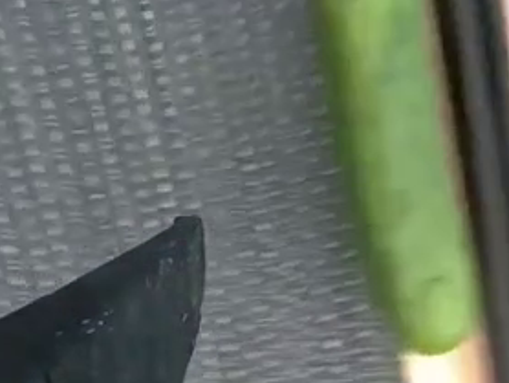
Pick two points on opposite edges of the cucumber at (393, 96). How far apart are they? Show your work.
Real span ≈ 3.6 cm
Edges: (332, 107), (441, 89)
Span in pixels = √((441 − 332)² + (107 − 89)²) = 110 px
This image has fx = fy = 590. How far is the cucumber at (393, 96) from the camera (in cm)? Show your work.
Depth = focal length × real span ÷ span in pixels = 590 × 3.6 ÷ 110 = 19.3 cm
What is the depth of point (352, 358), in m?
0.230
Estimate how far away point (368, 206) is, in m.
0.189
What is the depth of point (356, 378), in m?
0.231
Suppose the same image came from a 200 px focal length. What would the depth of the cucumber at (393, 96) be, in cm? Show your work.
Depth = focal length × real span ÷ span in pixels = 200 × 3.6 ÷ 110 = 6.5 cm
